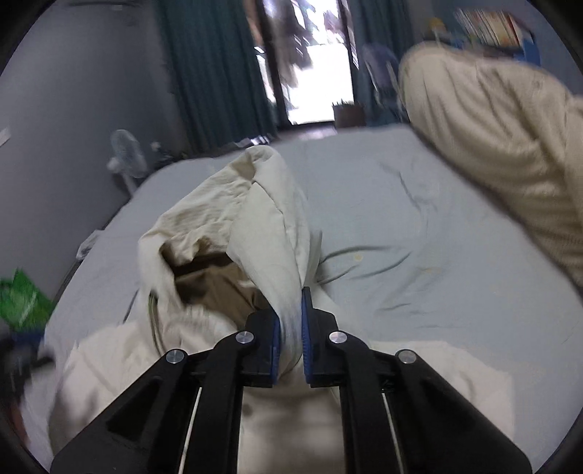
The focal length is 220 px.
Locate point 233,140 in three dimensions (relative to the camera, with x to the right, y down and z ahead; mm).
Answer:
(-572, -955, 1981)

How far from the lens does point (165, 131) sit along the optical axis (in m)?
1.85

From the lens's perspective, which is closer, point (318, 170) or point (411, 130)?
point (318, 170)

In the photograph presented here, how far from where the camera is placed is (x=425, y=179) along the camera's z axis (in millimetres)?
429

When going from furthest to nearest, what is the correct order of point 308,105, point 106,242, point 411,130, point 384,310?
point 308,105
point 411,130
point 106,242
point 384,310

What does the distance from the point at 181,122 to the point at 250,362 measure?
2.46 m

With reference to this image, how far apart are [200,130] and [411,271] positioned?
2.23m

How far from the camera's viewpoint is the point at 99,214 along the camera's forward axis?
1179 millimetres

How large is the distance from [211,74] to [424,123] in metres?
1.91

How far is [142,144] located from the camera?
62.20 inches

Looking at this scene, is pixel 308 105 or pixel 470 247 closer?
pixel 470 247

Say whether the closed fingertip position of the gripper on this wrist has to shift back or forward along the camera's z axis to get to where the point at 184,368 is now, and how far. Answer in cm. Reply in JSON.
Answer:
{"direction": "back", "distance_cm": 7.0}

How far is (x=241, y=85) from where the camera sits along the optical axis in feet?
5.35

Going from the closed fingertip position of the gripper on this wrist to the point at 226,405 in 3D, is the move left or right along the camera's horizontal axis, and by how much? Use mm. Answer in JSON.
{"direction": "left", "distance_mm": 18}

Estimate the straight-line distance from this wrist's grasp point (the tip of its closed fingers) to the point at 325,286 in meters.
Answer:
0.16

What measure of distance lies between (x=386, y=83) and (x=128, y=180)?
6.018 ft

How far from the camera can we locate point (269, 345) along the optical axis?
7.5 centimetres

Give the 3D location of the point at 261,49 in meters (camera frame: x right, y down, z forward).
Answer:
(-0.290, -1.792, 1.549)

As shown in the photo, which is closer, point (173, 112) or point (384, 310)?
point (384, 310)

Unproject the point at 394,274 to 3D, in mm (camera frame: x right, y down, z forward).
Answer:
(129, 45, 263)

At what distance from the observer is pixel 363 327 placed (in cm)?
21.9

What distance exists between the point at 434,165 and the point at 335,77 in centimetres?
200.8

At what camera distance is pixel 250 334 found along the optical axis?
0.08 metres

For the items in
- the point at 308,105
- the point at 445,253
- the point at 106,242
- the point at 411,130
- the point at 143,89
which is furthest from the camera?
the point at 308,105

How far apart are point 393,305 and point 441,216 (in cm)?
21.7

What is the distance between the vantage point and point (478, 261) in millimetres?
255

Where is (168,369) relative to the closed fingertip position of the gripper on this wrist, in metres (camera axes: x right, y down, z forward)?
(-0.041, 0.005, -0.074)
